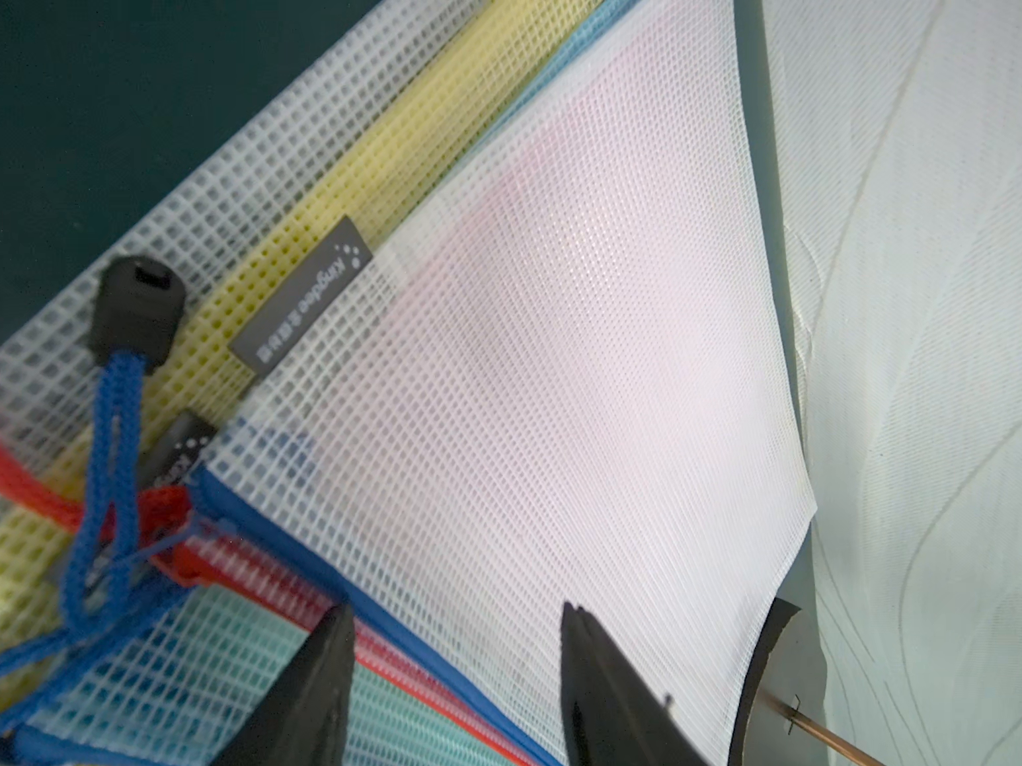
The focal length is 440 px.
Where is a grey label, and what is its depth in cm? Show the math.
Position in the image: (338, 257)
Opposite edges: (244, 363), (359, 234)
Apparent size = √((359 − 244)² + (363 − 234)²) = 173 px
True size ≈ 3.5 cm
Distance = focal length × true size ÷ apparent size = 440 × 3.5 ÷ 173 = 8.9 cm
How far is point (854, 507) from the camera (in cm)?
34.2
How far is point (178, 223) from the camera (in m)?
0.083
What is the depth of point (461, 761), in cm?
14.6
